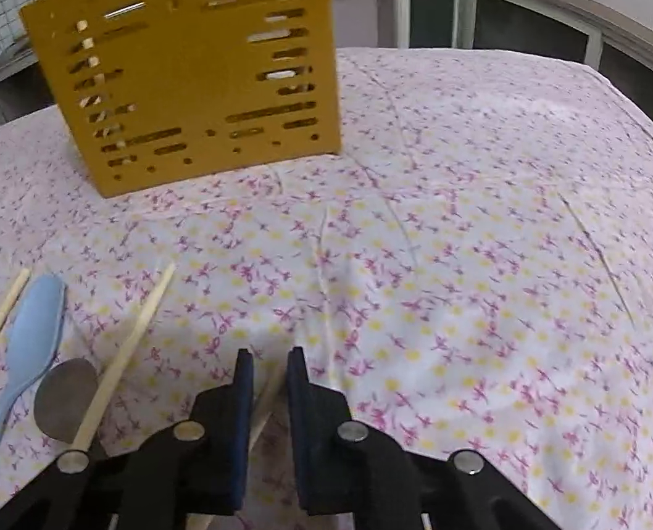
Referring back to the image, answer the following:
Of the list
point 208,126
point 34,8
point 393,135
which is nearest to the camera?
point 34,8

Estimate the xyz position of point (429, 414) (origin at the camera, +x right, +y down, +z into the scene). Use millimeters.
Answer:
(37, 51, 120)

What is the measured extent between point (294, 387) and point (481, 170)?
167 mm

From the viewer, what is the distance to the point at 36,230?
185 millimetres

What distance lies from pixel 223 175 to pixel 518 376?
0.593 feet

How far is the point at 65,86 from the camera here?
0.477 feet

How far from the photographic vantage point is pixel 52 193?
0.691 ft

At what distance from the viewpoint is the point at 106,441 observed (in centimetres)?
11.1

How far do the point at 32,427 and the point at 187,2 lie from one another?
0.660 feet

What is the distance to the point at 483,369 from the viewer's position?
130 millimetres

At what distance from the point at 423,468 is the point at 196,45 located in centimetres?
18.8

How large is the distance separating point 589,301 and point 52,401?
0.779ft

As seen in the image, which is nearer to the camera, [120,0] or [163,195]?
[120,0]

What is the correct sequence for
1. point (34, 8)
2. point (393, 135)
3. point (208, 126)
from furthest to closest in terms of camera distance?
point (393, 135), point (208, 126), point (34, 8)

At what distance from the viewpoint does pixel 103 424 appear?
115 millimetres

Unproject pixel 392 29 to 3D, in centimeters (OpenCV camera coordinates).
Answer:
(24.6, -76.5, 106.6)

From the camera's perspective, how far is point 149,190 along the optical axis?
20.4 cm

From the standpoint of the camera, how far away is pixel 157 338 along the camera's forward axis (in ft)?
0.46

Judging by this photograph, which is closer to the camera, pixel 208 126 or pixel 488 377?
pixel 488 377

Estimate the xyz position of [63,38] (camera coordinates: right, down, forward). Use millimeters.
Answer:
(-122, -112, 127)

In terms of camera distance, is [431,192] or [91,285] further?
[431,192]

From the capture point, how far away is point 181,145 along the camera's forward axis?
19.5cm

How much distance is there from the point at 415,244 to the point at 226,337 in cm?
9.1
